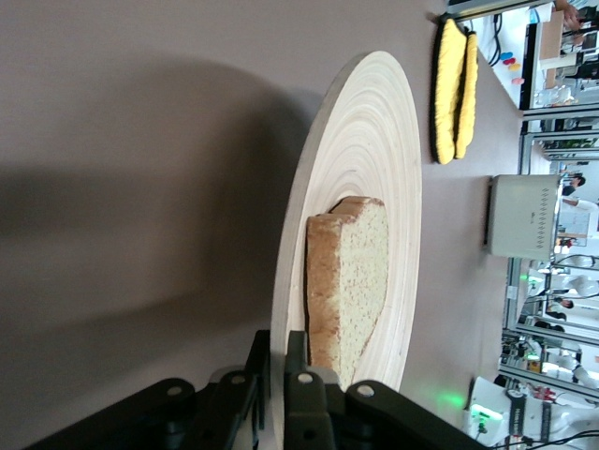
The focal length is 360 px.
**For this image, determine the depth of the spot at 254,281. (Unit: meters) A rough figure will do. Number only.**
0.28

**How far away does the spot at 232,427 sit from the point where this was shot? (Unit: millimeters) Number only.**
88

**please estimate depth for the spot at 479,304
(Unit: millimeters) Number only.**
1124

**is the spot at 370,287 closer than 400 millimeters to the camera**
yes

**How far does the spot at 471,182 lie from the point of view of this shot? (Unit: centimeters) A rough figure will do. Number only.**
88

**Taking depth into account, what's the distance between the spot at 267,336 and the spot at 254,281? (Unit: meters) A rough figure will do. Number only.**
0.13

